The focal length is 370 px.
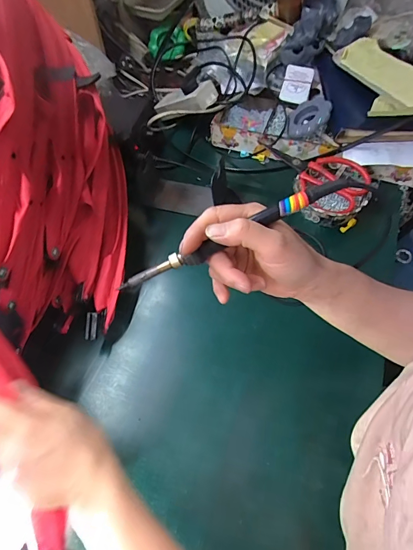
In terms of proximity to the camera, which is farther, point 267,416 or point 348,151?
point 348,151

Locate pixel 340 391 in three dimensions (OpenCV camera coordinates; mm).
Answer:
(171, 148, 466)

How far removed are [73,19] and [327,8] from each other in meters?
0.502

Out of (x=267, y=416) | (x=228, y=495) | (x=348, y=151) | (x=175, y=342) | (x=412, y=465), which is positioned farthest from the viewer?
(x=348, y=151)

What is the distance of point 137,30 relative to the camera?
0.842 meters

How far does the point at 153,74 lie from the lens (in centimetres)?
80.9

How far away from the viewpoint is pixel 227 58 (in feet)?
2.350

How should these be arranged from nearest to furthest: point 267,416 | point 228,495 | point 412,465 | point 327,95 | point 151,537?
1. point 412,465
2. point 151,537
3. point 228,495
4. point 267,416
5. point 327,95

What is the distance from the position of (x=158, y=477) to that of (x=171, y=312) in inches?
8.06

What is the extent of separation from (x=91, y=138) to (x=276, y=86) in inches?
16.95

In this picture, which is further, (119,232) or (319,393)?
(119,232)

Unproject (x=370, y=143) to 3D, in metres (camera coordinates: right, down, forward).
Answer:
(0.276, -0.221, 0.618)

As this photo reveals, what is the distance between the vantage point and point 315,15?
0.725 meters

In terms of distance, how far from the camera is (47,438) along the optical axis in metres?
0.325

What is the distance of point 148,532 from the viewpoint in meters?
0.301

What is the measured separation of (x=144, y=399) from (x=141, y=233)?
37.1 cm

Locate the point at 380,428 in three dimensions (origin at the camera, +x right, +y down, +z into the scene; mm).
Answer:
(149, 132, 314)

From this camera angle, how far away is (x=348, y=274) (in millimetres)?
347

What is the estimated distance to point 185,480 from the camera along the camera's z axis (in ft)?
1.348

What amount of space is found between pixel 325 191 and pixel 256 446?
0.302 meters

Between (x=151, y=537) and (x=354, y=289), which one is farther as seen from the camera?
(x=354, y=289)

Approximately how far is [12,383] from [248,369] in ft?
0.907

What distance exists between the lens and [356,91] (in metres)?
0.644
